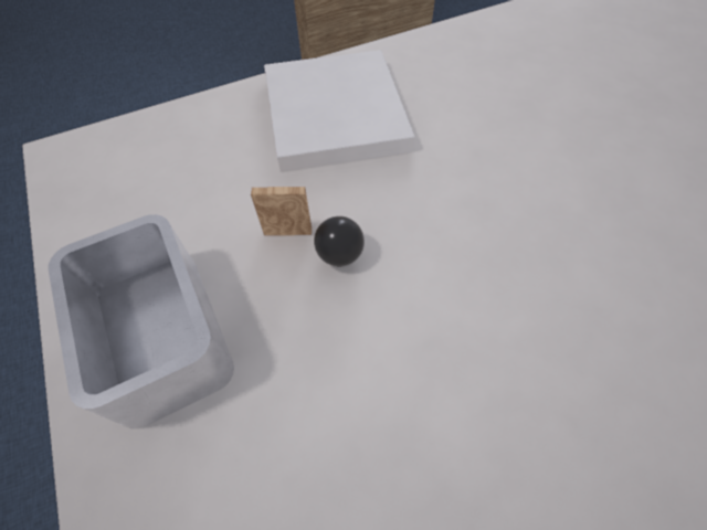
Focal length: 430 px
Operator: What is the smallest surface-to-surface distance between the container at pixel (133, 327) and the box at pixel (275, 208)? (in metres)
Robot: 0.064 m
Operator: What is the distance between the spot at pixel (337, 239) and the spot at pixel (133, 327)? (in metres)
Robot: 0.174 m
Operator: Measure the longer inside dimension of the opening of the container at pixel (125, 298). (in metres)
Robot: 0.115 m
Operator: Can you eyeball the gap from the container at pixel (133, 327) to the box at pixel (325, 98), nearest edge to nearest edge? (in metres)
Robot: 0.124 m
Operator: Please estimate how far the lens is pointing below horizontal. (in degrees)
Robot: 58°
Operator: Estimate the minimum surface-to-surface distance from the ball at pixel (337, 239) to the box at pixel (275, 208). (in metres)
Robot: 0.013 m
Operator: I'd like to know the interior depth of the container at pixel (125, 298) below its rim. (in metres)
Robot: 0.052 m
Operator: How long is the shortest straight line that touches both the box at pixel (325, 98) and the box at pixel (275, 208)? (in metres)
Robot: 0.070 m
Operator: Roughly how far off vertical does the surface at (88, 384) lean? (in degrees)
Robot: 0°
